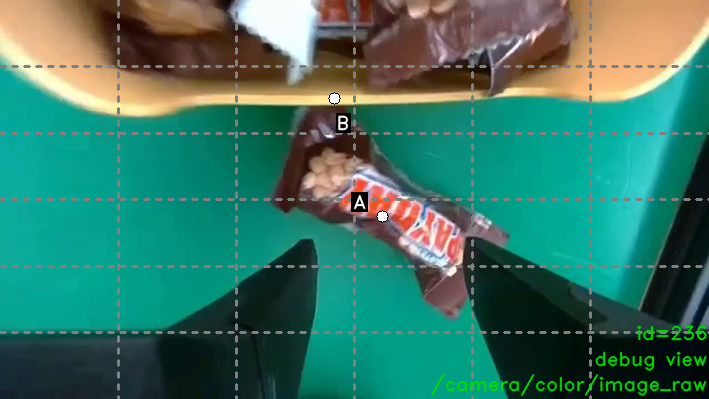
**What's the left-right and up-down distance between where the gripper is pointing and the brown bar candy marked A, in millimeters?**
left 0, up 6

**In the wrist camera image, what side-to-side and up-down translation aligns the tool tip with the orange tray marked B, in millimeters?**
left 16, up 47

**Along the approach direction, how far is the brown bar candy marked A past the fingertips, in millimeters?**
20

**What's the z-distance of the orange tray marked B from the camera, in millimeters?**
94

